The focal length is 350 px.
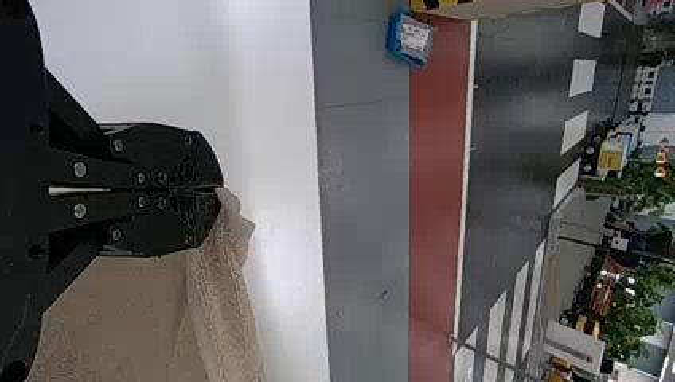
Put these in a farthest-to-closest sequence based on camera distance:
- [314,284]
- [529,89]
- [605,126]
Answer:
[605,126]
[529,89]
[314,284]

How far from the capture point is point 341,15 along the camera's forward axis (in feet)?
5.278

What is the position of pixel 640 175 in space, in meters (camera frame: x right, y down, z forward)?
(6.454, -0.292, 7.270)

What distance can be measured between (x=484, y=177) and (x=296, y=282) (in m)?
3.153

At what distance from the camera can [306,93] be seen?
50.2 centimetres

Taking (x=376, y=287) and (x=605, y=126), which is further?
(x=605, y=126)

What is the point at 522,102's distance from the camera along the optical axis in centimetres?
381.0

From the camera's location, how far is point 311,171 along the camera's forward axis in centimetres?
53.7

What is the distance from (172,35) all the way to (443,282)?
9.980 ft

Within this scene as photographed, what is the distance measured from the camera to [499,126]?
3.383m

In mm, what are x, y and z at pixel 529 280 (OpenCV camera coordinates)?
(3120, 1490, 5577)

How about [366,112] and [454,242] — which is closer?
[366,112]

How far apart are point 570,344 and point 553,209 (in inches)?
101.55

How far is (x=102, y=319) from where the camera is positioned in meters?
0.342

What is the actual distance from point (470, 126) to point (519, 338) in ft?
15.505

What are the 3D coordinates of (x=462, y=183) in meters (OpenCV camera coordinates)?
(1.069, -0.049, 2.954)

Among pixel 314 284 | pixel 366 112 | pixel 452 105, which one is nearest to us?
pixel 314 284

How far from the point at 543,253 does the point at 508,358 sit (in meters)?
1.900

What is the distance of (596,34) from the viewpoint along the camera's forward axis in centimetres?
631.0

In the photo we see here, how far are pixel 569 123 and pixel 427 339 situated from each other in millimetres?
4920

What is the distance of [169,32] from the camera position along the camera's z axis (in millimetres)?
363

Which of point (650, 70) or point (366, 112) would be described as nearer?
point (366, 112)

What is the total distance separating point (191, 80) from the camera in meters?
0.390
